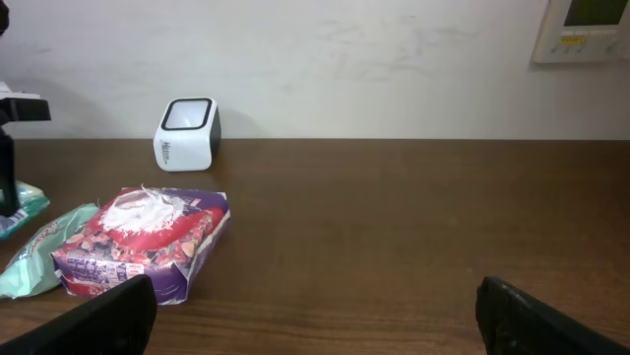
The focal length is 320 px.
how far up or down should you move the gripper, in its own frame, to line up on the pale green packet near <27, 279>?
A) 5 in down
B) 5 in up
A
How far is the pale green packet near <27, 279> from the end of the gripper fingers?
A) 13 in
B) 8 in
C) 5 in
A
